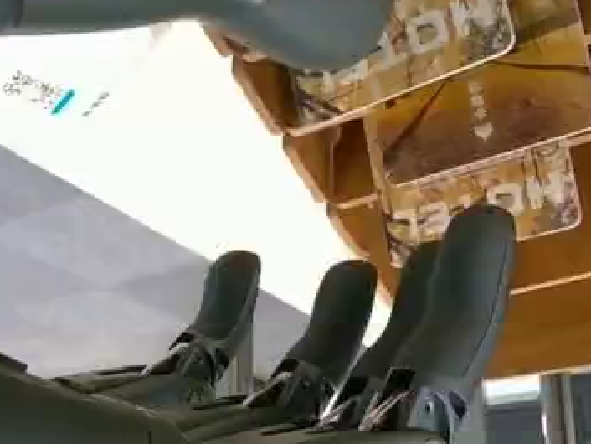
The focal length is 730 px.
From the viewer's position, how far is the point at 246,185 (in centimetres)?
42.4

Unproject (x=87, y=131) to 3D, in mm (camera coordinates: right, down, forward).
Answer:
(-102, -44, 380)

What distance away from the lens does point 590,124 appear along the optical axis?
0.527ft

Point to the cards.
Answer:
(472, 67)

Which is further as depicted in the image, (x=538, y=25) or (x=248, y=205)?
(x=248, y=205)

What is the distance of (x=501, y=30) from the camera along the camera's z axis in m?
0.16

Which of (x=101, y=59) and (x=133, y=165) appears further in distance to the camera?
(x=133, y=165)

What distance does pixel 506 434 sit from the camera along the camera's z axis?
384.7 cm

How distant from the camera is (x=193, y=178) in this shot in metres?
0.42

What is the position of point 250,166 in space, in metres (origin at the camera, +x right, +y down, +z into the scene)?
(-0.024, -0.030, 0.407)

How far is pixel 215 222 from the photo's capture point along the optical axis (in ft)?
1.53

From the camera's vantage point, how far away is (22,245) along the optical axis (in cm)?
230.8

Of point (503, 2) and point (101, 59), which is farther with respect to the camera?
point (101, 59)

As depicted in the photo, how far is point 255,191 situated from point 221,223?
4.5 centimetres

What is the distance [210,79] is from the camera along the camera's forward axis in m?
0.34

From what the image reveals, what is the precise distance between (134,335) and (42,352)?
513 mm

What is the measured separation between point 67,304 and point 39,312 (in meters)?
0.15
